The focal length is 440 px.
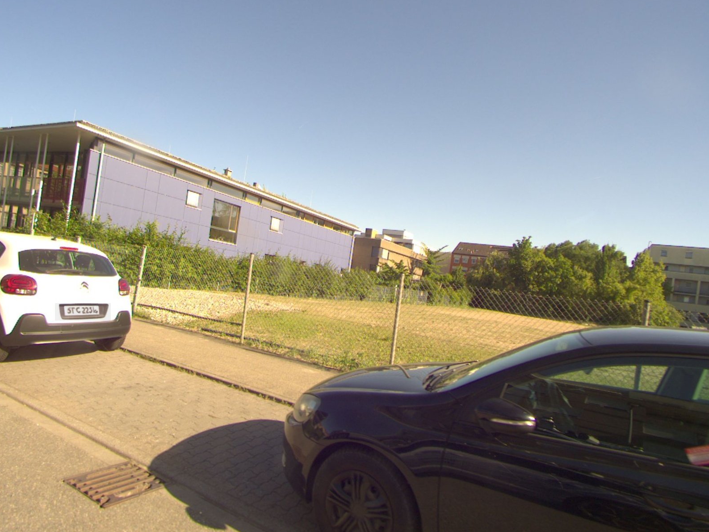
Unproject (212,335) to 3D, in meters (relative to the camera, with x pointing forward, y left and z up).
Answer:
(8.41, 2.76, -1.31)

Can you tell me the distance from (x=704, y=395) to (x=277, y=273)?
19.5 m

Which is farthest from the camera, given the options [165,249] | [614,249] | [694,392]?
[614,249]

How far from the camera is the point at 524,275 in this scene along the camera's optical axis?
58.3m

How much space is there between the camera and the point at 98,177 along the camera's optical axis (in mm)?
22755

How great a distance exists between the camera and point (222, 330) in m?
8.96

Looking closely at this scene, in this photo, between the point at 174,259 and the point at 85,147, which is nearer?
the point at 174,259

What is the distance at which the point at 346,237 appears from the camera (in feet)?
155

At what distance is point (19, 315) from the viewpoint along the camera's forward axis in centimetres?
476

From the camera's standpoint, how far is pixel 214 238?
101 feet

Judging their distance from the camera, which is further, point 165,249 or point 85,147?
point 85,147

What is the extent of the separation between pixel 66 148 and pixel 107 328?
26.4 m

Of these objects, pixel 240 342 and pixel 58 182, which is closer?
pixel 240 342

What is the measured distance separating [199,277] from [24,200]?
1625 cm

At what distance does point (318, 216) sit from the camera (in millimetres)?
40874

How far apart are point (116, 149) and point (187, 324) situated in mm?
19413

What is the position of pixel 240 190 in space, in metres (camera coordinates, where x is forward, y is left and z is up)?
(32.46, 8.46, 5.40)

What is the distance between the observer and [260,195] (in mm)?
33473

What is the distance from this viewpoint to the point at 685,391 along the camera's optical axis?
9.71 feet

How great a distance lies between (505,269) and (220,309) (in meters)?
54.7

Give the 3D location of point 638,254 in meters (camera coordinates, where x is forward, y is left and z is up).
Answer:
(82.58, -51.24, 2.00)

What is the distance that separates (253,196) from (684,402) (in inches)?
1301

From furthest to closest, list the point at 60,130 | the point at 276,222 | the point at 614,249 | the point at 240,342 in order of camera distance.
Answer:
the point at 614,249 → the point at 276,222 → the point at 60,130 → the point at 240,342
